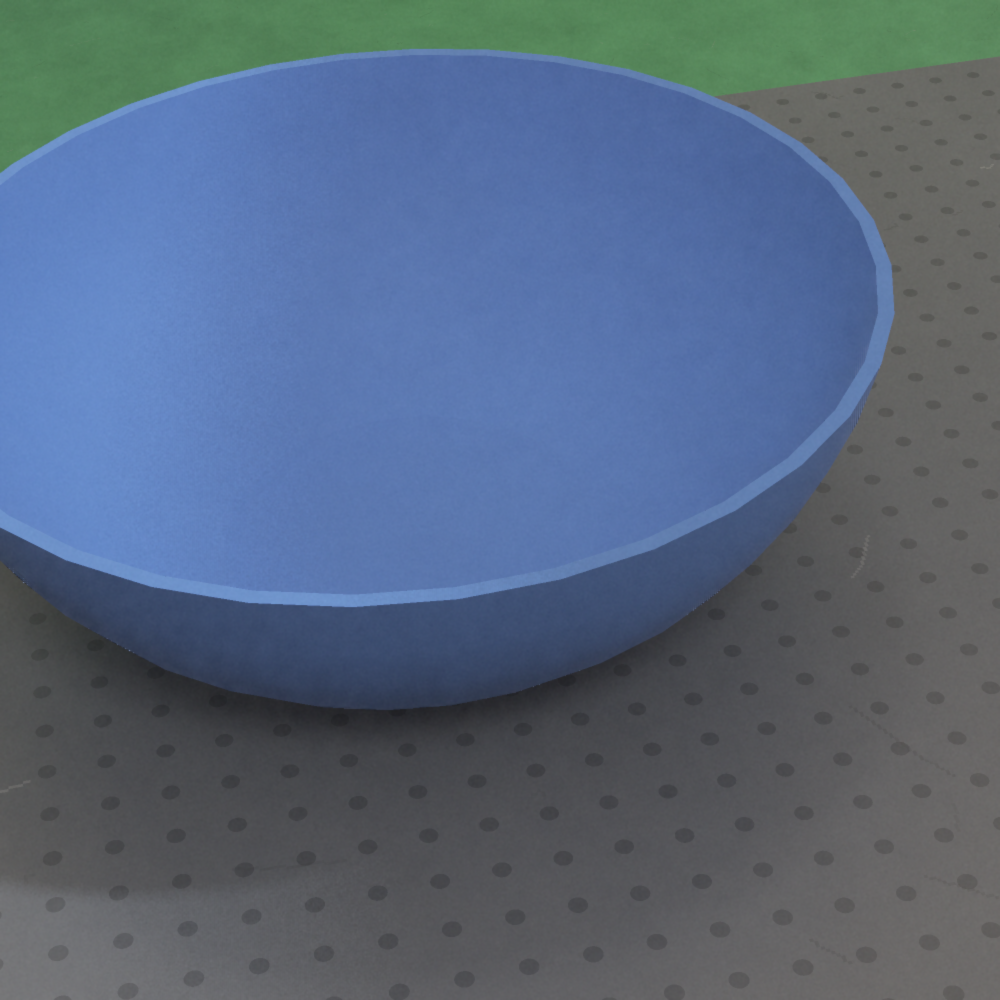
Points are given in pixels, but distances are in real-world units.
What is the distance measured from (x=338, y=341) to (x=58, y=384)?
2.73 inches

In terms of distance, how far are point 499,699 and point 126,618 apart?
8.8 cm

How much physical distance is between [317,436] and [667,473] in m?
0.08

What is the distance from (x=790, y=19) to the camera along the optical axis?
7.019 ft

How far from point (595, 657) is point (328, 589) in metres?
0.08

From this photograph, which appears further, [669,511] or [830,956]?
[669,511]

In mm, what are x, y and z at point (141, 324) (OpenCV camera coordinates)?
(-80, -39, 480)

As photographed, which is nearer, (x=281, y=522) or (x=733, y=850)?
(x=733, y=850)

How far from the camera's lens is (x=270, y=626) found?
0.35 metres

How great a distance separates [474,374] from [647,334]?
0.138 feet

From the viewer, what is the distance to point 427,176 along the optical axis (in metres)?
0.50

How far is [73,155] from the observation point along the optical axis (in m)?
0.47

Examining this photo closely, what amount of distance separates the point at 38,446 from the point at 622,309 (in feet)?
0.44

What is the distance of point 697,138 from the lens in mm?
472

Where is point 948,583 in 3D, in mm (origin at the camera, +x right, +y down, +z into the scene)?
(92, 17, 441)

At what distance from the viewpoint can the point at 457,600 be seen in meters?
0.34

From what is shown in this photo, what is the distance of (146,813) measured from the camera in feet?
1.31

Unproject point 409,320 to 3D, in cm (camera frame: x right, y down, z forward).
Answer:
(-2.1, -4.2, 49.9)

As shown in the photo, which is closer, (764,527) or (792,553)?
(764,527)

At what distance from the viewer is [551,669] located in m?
0.38

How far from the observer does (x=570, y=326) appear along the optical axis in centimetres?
49.1
